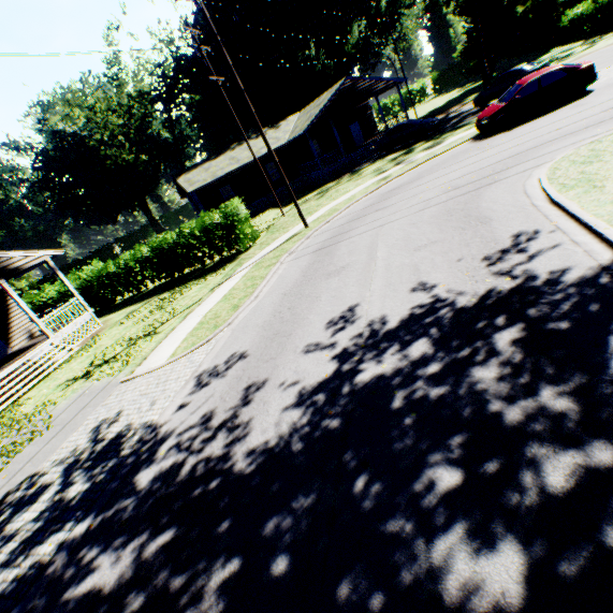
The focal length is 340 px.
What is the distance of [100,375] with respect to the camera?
40.3ft

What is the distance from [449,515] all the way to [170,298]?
16831mm

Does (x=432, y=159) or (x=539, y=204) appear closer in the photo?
(x=539, y=204)

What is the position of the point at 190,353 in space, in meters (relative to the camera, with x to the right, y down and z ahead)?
(-3.37, 1.36, 10.05)

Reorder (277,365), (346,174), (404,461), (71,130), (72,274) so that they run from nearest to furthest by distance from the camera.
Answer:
(404,461) < (277,365) < (72,274) < (346,174) < (71,130)

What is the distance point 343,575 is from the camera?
3449 mm

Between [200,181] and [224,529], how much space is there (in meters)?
30.7

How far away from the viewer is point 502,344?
5.02 m

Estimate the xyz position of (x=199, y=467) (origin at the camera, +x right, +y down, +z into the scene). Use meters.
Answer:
(-1.76, 2.63, 5.73)

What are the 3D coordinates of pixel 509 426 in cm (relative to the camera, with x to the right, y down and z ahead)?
(231, 136, 394)

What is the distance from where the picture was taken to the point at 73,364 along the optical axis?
1534 centimetres

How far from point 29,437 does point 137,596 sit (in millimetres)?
8399

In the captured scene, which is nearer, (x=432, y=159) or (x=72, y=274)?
(x=432, y=159)

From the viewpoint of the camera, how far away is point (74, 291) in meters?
19.0

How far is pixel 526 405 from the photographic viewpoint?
13.3 feet

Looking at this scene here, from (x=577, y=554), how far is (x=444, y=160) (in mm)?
17186

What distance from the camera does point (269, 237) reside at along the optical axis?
1933 centimetres

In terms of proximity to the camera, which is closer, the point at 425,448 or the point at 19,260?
the point at 425,448

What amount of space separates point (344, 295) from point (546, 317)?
14.9ft

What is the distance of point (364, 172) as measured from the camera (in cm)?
2507

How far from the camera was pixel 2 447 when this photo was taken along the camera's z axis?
10.5 m

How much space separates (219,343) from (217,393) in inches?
101

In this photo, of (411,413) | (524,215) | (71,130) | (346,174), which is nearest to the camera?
(411,413)
